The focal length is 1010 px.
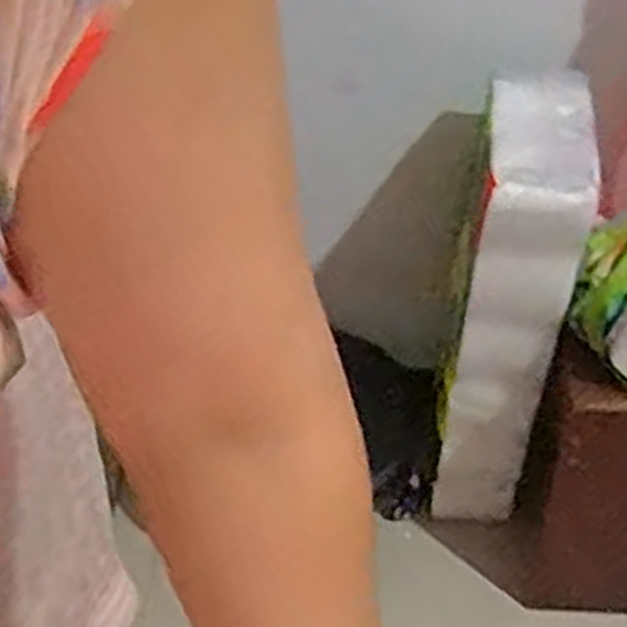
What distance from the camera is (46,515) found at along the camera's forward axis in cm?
72.6

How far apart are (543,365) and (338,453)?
0.72 meters

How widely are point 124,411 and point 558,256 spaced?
69.6 cm

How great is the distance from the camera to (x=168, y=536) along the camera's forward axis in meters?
0.43

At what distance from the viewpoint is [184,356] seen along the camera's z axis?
36.9 centimetres

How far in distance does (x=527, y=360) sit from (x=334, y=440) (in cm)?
72.7

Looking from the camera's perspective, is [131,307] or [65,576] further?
[65,576]

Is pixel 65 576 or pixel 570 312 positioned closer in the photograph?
pixel 65 576

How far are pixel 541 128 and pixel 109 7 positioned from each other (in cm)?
83.8

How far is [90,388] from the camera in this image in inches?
15.74

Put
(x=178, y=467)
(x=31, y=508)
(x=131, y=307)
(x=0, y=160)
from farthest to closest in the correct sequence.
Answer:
(x=31, y=508)
(x=178, y=467)
(x=131, y=307)
(x=0, y=160)

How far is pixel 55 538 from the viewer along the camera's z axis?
2.467 feet

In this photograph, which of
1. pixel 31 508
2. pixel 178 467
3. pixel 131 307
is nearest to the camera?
pixel 131 307

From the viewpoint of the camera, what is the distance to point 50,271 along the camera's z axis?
0.34 m

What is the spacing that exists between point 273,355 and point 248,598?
108mm

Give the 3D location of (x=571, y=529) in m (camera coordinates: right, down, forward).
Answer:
(0.309, 0.259, 1.199)

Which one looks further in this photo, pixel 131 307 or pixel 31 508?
pixel 31 508

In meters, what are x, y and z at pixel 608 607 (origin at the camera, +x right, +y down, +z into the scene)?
(0.359, 0.357, 1.212)

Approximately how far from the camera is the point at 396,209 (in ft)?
3.93

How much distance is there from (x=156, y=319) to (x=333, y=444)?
0.09m

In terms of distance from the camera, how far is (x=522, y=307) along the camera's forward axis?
1.07 meters

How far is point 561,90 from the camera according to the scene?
3.396ft

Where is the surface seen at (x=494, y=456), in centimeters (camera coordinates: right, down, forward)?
(21.5, 17.0, 119.4)
